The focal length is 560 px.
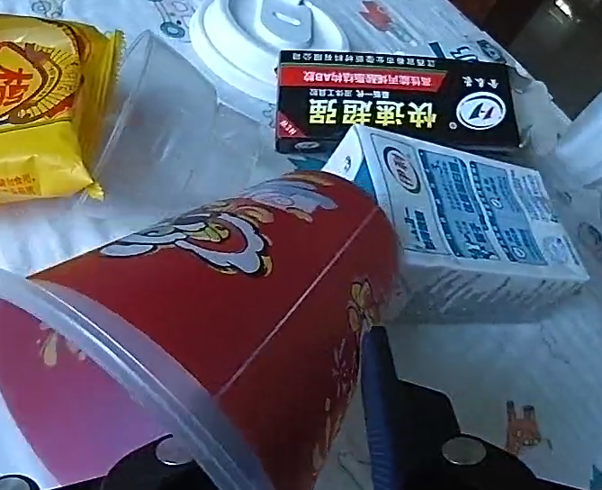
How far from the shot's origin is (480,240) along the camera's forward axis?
0.20 metres

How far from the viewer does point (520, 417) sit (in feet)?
0.70

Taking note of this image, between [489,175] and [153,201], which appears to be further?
[489,175]

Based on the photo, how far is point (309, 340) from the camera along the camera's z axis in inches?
4.17

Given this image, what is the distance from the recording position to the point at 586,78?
9.313 ft

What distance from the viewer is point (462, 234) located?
0.660 ft

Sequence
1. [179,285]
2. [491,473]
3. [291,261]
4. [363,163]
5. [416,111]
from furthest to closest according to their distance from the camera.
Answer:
[416,111], [363,163], [291,261], [179,285], [491,473]

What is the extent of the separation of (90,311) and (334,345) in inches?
2.07

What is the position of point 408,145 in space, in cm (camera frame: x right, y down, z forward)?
(4.3, -3.9, 21.6)

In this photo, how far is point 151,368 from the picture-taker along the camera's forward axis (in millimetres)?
76

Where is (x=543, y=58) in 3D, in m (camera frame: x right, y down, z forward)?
(1.325, -1.005, 2.703)

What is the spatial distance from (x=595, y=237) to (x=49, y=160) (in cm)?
31.2

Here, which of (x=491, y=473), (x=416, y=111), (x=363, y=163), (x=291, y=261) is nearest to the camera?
(x=491, y=473)

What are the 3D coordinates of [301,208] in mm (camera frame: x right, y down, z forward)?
(0, -9, 141)

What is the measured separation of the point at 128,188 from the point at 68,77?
0.05m

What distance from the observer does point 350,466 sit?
0.566 feet

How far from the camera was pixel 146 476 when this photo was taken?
7.4cm

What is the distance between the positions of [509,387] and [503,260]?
0.06m

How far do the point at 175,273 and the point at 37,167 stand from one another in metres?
0.07

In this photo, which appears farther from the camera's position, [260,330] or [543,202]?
[543,202]

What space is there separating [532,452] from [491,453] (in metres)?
0.15

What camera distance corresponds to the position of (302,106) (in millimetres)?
228

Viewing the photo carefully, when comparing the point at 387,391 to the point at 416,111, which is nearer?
the point at 387,391
